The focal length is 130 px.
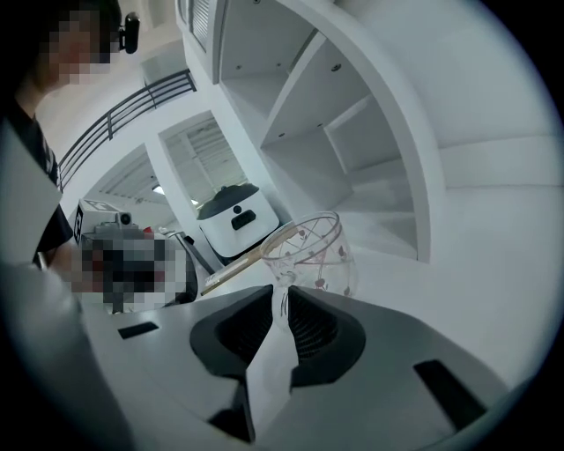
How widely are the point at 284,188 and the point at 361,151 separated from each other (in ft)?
0.817

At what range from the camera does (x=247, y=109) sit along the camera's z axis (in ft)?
0.874

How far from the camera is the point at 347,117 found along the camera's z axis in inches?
11.40

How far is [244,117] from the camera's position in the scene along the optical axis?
0.267 meters

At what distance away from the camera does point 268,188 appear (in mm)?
1092

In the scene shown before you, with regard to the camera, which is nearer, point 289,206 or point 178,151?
point 289,206

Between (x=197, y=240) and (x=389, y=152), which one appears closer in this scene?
(x=389, y=152)

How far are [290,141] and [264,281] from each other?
0.336 meters

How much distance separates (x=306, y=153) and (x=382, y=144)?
0.656ft

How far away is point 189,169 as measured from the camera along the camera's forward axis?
2635mm

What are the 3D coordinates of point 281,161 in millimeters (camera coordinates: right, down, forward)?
(-3, -152, 308)

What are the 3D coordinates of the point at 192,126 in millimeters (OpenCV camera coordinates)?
(-1288, -1399, 1439)

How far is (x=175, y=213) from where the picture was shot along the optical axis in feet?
4.222

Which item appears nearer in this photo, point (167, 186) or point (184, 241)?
point (184, 241)

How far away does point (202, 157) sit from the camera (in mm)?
2548

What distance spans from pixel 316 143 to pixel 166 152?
190.0 centimetres

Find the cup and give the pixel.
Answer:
(314, 250)

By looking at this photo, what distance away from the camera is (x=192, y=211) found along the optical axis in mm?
1357
